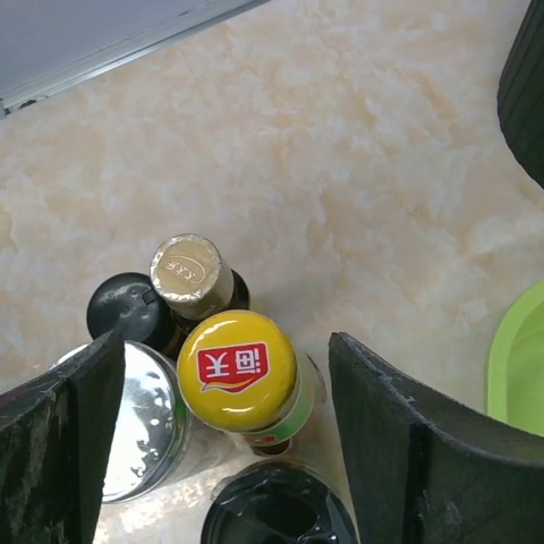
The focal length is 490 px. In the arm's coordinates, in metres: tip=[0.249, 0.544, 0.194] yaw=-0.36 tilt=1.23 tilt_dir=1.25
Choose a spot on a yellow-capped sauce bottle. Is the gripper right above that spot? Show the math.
Yellow-capped sauce bottle: at (235, 368)
Spot straight below the gripper: (226, 342)
Error right in the picture ≈ 0.005 m
Error up in the picture ≈ -0.011 m
Picture right, in the arm's axes = (cos(yaw), sin(yaw)) = (cos(-0.36), sin(-0.36)) = (0.936, -0.352)
Picture up, in the arm's axes = (-sin(yaw), cos(yaw)) = (0.352, 0.936)
Move = error right × picture right + error up × picture up = 0.005 × (0.936, -0.352) + (-0.011) × (0.352, 0.936) = (0.001, -0.012) m
Goal = tip + move = (0.249, 0.544) + (0.001, -0.012) = (0.250, 0.532) m
Distance to move = √(0.001² + (-0.012)²) = 0.012 m
Lined up (within 0.02 m)? 0.012 < 0.02, so yes
